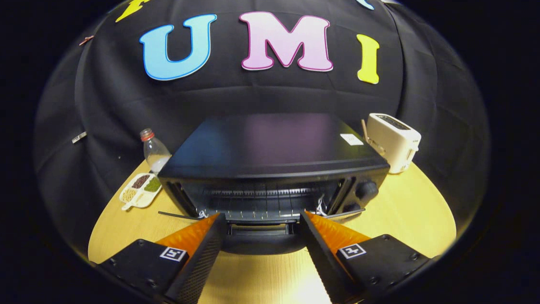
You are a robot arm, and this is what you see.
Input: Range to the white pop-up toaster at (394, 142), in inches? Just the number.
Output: 15.1
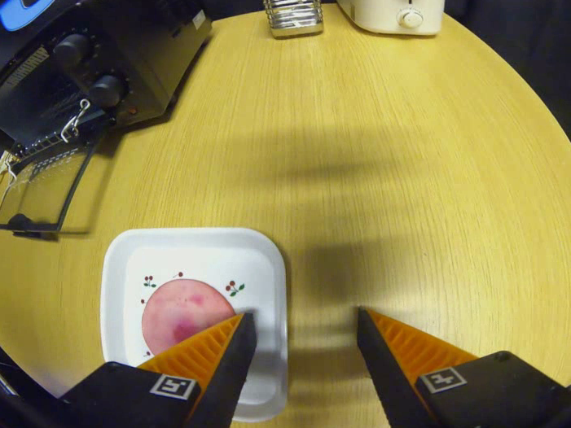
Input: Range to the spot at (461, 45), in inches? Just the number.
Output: 9.6
